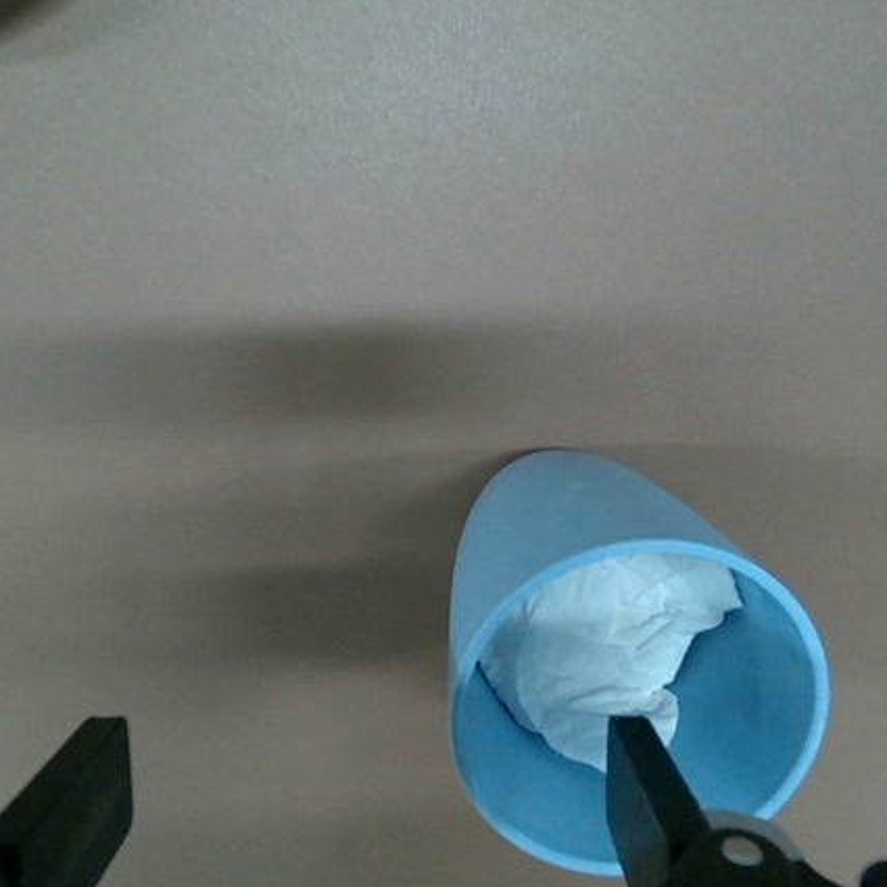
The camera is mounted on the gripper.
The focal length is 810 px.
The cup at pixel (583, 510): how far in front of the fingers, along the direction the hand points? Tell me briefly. Around 24 mm forward.
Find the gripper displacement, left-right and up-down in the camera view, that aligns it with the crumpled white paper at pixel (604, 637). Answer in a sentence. I'd say 56 mm right and 6 mm up.
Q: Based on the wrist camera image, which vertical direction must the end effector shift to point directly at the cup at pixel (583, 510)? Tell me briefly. Should be up.
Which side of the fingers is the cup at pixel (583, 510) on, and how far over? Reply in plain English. 47 mm right to line up with the cup at pixel (583, 510).
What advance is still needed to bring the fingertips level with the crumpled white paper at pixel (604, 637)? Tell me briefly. 41 mm along the approach axis.
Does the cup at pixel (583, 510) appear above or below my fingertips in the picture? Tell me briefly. In the picture, the cup at pixel (583, 510) is above the fingertips.
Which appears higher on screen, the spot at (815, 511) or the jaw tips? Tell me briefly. The spot at (815, 511) is higher in the photo.
